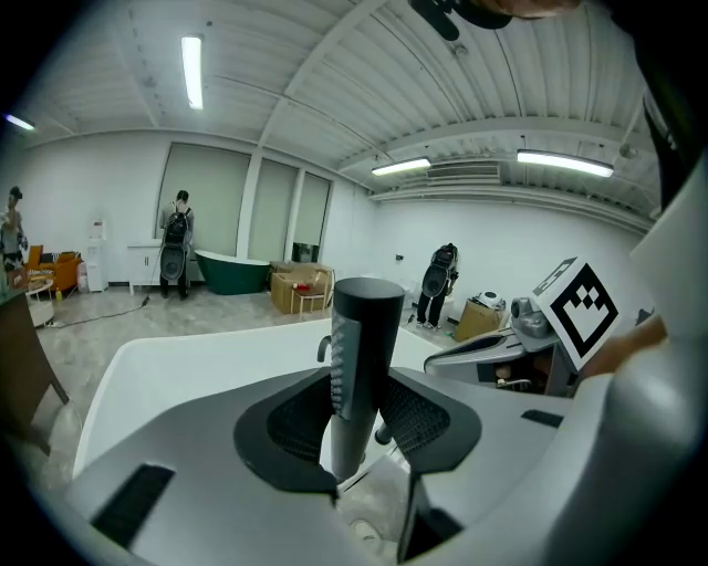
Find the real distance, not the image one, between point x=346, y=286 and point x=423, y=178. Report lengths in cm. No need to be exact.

My estimate is 391 cm.

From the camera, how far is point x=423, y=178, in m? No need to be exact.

It's roughly 2.98 m from the lens.

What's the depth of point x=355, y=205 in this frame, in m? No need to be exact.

It's roughly 4.06 m from the lens.

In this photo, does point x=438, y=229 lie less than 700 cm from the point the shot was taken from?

yes

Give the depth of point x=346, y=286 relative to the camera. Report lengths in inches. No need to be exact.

About 3 in from the camera.

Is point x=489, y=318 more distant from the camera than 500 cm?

no

